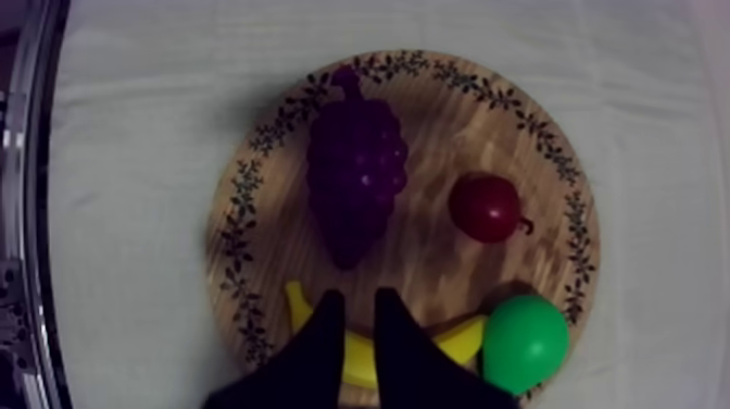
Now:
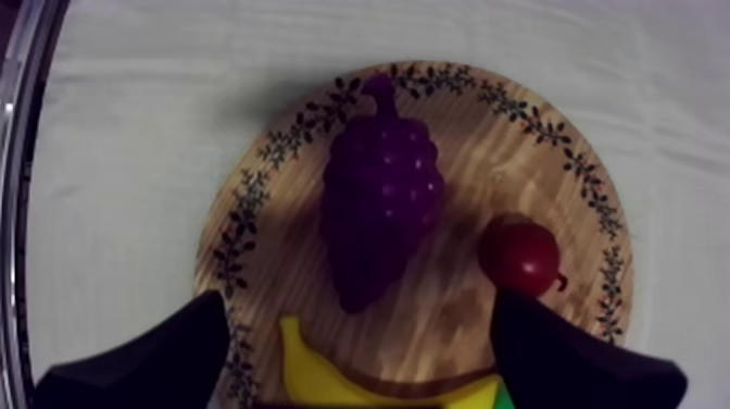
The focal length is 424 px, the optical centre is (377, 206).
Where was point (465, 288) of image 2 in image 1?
[443, 241]
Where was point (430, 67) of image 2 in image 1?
[388, 56]
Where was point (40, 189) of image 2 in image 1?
[58, 203]
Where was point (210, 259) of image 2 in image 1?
[218, 240]
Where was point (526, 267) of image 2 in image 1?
[491, 213]
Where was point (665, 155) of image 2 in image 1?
[614, 106]
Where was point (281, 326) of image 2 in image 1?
[286, 291]
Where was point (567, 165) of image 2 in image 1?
[520, 125]
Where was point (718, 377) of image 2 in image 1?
[702, 309]
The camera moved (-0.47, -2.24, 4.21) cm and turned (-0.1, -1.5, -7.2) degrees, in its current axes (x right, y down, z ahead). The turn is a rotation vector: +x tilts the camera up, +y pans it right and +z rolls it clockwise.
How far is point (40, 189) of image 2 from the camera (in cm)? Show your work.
Match in image 1: (58, 203)
Lens distortion: too large to triangulate
Estimated depth ~ 23.1 cm
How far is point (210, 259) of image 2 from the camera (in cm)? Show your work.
Match in image 1: (218, 240)
Lens distortion: too large to triangulate
Estimated depth ~ 24.3 cm
